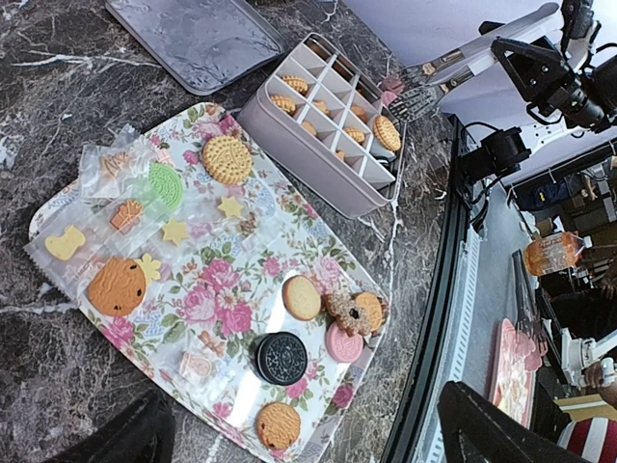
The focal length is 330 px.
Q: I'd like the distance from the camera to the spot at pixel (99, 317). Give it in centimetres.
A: 19.0 centimetres
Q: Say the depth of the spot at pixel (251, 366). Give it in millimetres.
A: 251 millimetres
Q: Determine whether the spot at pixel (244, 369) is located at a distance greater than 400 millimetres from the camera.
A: No
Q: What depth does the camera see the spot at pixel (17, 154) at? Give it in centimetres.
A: 18.5 centimetres
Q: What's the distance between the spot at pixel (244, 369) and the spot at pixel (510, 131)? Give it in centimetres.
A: 60.8 centimetres
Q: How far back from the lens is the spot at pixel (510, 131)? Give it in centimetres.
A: 52.6 centimetres
